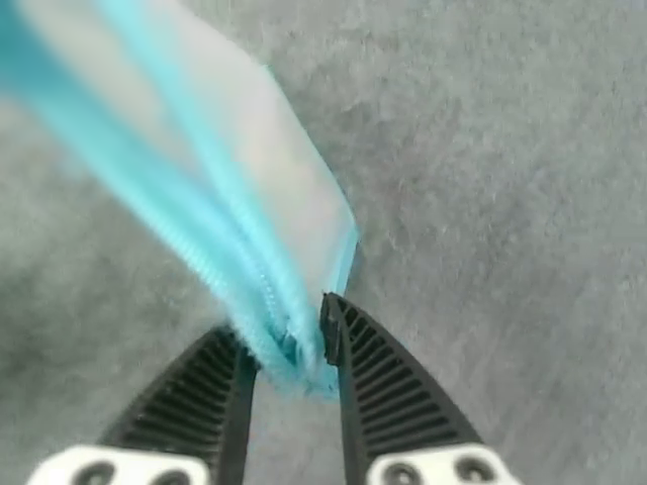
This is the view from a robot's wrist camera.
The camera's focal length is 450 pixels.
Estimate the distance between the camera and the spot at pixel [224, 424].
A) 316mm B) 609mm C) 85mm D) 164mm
C)
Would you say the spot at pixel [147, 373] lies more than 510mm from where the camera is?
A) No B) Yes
A)
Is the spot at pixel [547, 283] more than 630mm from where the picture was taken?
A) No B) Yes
A)
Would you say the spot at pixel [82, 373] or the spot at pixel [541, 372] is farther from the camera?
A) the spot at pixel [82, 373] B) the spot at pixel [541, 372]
B)
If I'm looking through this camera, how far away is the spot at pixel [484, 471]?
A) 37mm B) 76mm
B)
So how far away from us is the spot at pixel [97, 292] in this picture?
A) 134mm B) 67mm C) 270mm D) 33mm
C)
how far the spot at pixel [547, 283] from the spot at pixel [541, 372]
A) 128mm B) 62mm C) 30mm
B)
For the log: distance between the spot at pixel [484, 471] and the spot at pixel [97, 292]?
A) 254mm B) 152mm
A)
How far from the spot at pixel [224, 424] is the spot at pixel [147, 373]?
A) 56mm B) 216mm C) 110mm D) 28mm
B)
